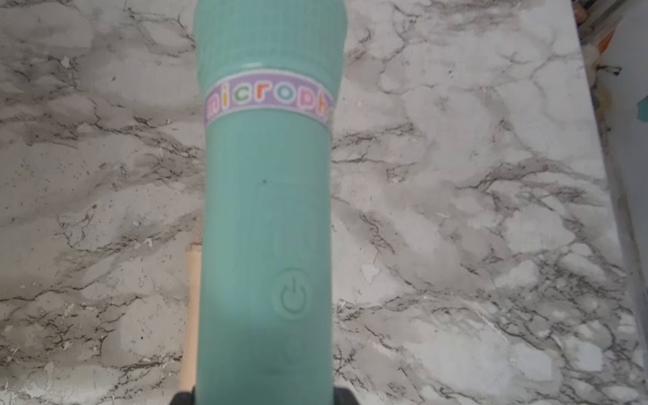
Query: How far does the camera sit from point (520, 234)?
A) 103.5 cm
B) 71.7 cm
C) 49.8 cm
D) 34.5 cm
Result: D)
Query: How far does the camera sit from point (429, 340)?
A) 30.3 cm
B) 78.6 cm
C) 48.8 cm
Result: A)
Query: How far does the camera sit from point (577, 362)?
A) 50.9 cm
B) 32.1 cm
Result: B)
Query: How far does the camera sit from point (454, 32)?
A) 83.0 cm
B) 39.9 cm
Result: B)
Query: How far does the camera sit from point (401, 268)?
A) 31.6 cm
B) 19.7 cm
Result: A)
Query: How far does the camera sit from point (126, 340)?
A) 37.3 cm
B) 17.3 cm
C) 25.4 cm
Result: C)
